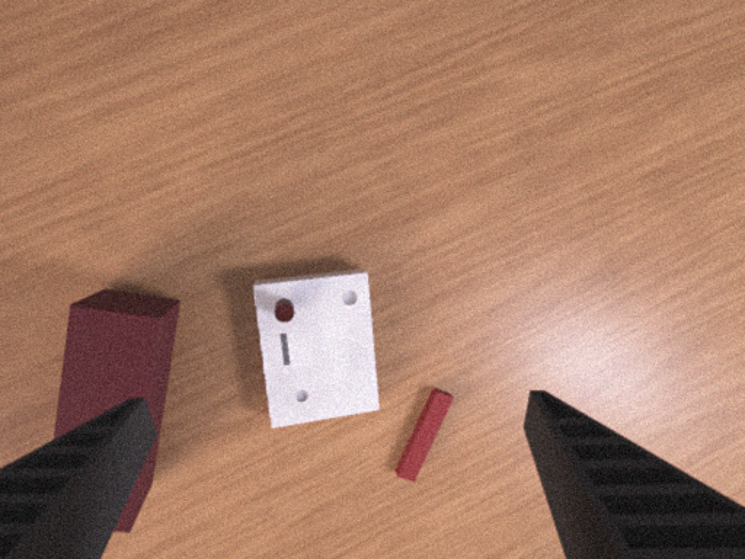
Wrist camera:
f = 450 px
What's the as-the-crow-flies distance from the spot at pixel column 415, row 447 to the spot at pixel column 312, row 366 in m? 0.122 m.
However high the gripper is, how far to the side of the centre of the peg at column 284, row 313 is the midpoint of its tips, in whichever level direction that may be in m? 0.028 m.
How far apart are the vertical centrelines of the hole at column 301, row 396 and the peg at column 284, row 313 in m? 0.072 m.
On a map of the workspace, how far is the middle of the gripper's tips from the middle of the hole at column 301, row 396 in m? 0.098 m.
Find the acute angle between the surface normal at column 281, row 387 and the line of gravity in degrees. 0 deg.
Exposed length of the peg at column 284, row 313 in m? 0.019 m.
